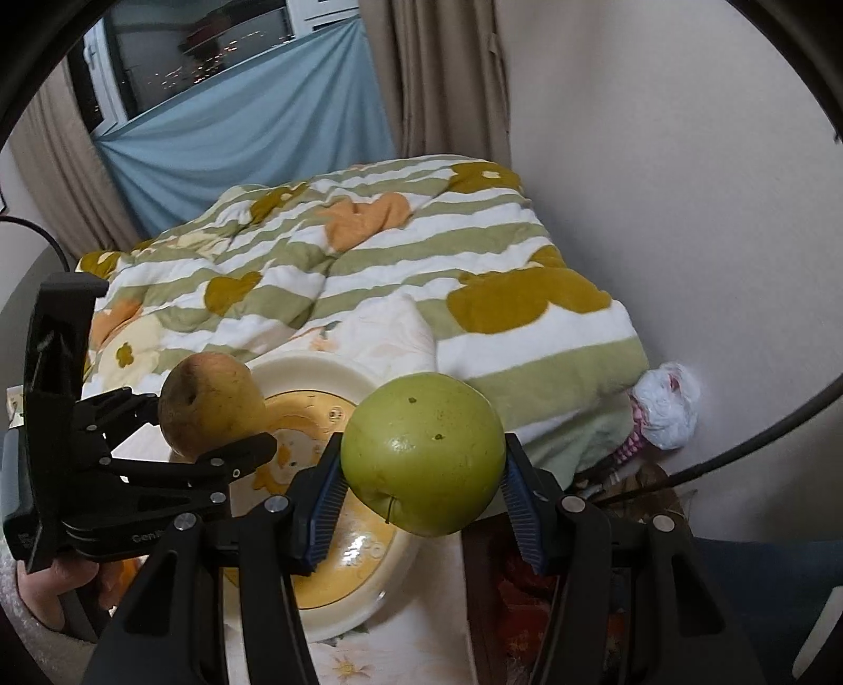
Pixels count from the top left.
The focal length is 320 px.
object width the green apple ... 5cm
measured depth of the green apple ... 9cm
